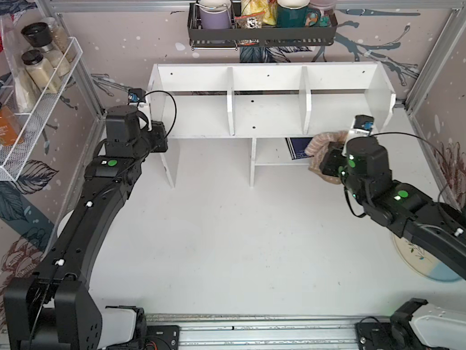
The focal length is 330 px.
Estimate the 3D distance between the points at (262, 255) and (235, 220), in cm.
13.2
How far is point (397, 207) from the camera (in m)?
0.543
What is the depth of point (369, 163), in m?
0.570
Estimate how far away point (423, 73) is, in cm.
115.5
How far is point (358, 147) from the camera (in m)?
0.584
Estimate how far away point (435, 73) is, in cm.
113.2
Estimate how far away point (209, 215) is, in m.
0.952
